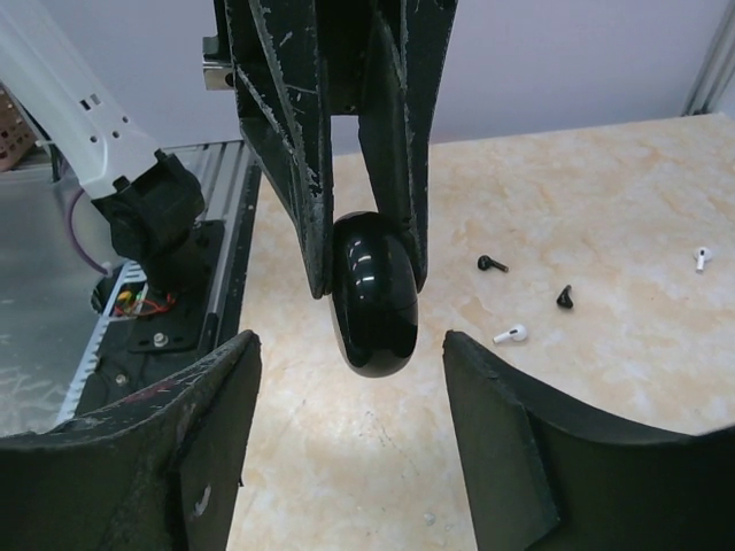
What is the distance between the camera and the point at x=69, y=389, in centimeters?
That's 42.5 centimeters.
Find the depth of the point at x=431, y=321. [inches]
Approximately 17.7 inches.
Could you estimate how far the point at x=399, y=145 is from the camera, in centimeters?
It's roughly 12.2 centimeters from the lens.
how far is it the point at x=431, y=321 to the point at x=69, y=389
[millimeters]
Around 355 millimeters.
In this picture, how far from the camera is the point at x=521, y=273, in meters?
0.485 meters from the camera.
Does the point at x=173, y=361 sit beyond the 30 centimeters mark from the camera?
Yes
